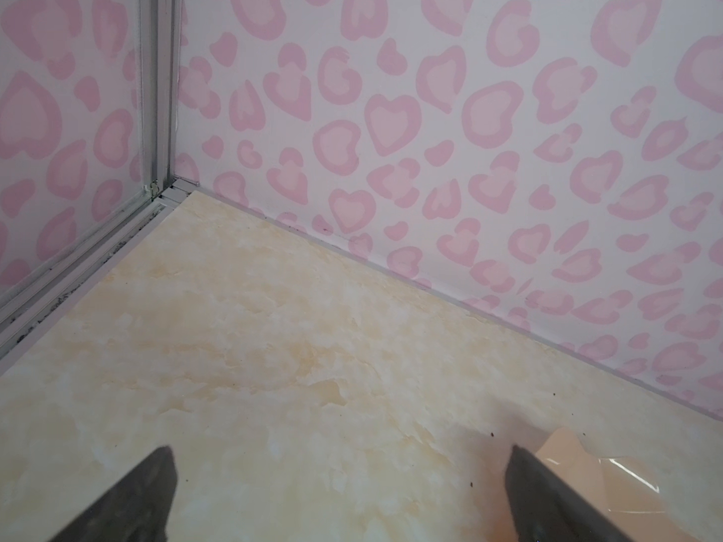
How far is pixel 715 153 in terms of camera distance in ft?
1.40

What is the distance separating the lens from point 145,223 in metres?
0.43

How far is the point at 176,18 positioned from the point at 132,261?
0.28 meters

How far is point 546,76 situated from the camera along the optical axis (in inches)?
15.73

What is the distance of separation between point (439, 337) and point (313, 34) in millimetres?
398

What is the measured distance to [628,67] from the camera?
0.39 meters

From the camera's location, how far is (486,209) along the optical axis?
19.52 inches

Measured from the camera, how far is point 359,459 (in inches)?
12.61

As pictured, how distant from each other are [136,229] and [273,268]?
18.2cm

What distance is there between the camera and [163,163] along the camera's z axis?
1.576 feet

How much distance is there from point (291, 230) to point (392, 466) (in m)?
0.35

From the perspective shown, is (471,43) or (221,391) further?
(471,43)

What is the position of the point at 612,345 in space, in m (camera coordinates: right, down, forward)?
(0.432, 0.122, 0.612)

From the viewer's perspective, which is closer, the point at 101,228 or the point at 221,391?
the point at 221,391

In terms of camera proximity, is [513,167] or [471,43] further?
[513,167]

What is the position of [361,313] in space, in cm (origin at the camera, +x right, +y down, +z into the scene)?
(-0.2, 5.4, 45.4)

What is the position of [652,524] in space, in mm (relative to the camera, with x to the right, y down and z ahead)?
(295, 242, 360)

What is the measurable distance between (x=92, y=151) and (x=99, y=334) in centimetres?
21.6

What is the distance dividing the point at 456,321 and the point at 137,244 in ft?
1.47

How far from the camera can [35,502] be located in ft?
0.68

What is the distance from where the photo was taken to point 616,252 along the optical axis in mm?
512

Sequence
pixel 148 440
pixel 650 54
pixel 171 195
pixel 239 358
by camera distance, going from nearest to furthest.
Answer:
pixel 148 440
pixel 239 358
pixel 650 54
pixel 171 195

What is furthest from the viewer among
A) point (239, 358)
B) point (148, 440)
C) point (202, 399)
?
point (239, 358)
